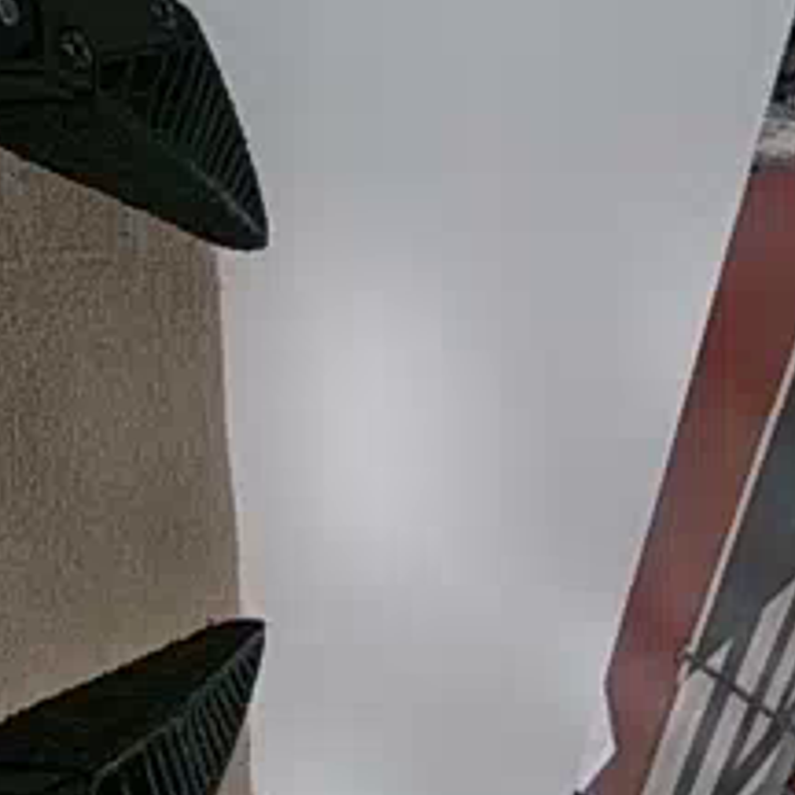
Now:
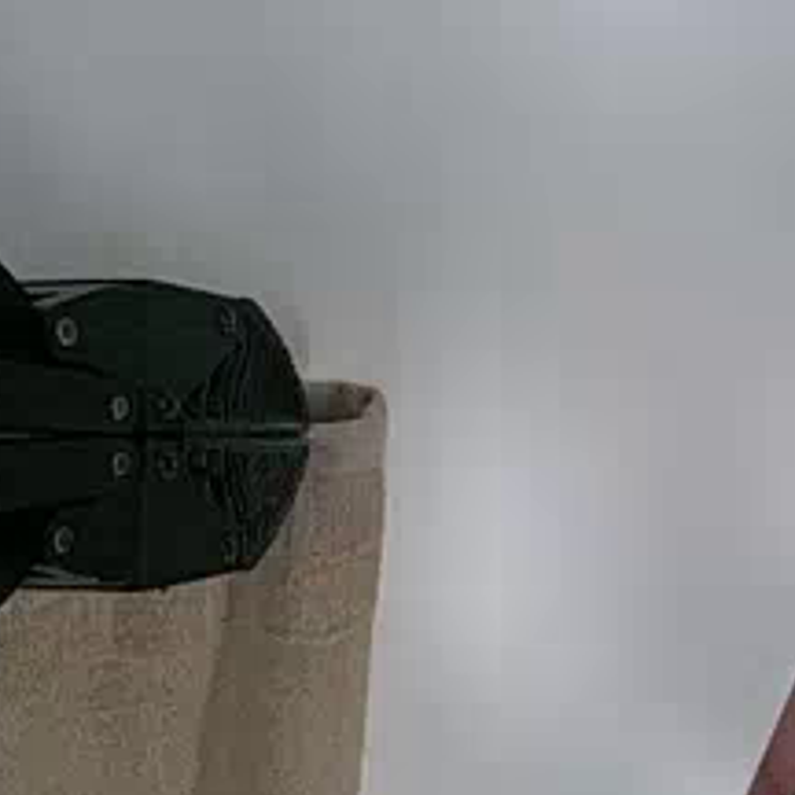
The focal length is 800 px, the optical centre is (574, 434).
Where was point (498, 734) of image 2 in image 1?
[376, 478]
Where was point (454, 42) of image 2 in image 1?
out of view
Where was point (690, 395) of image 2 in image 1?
[526, 100]
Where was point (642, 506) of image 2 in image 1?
[491, 226]
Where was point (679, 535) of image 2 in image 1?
[533, 266]
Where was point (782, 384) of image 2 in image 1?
[618, 102]
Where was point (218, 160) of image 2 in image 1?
out of view
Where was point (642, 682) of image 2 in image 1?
[517, 434]
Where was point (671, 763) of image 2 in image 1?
[557, 527]
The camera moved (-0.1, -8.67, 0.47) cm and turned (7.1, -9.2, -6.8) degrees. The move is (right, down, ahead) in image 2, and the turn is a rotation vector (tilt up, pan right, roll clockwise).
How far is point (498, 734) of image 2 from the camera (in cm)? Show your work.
In image 1: (376, 478)
Lens distortion: small
Corrected for the turn = (376, 478) rotated by (-7.1, 9.2, 6.8) degrees = (497, 560)
Shift in y = 560 − 734 = -174 px
Pixels from centre = 560 − 434 = 126 px
Depth = (focal length × move down − pixels from centre × move ahead) / shift = (800 × (-8.67) − 126 × 0.47) / (-174) = (-6936 − 59.22) / (-174) = -6995.22 / (-174) = 40.2 cm
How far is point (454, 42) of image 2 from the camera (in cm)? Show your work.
In image 1: out of view, so can't triangulate
Depth ≈ 22.7 cm
